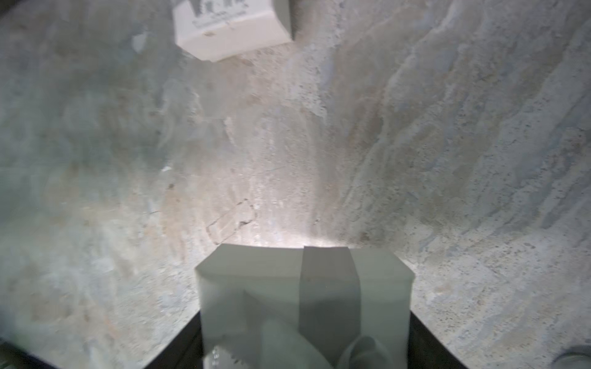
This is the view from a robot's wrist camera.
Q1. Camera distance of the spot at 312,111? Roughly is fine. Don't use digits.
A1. one hundred fifty-eight millimetres

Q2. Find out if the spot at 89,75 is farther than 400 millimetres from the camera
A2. nope

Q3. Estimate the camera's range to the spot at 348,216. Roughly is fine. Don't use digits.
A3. one hundred fifty-nine millimetres

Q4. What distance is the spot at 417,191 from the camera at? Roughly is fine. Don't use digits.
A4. one hundred forty-four millimetres

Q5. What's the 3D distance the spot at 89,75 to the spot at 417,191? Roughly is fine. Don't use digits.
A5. three hundred thirty-three millimetres

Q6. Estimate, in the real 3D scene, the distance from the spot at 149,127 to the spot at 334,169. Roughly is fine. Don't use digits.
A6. one hundred eighty-six millimetres

